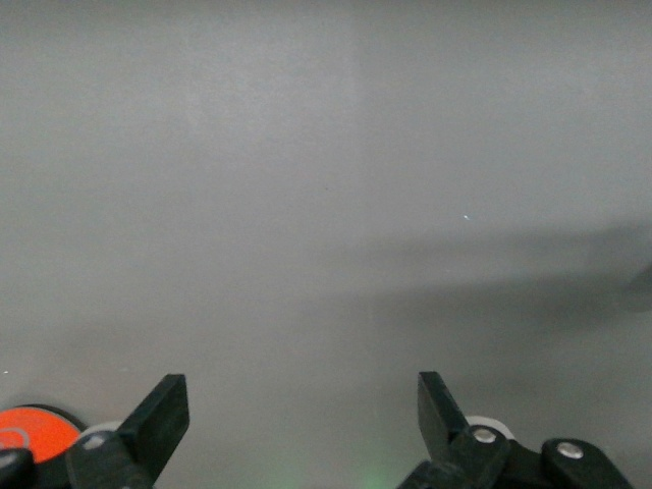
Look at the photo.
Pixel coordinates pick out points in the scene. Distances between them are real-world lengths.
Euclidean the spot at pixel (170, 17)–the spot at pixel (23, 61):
198 millimetres
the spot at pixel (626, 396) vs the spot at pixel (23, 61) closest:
the spot at pixel (23, 61)
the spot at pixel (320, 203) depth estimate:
532 millimetres
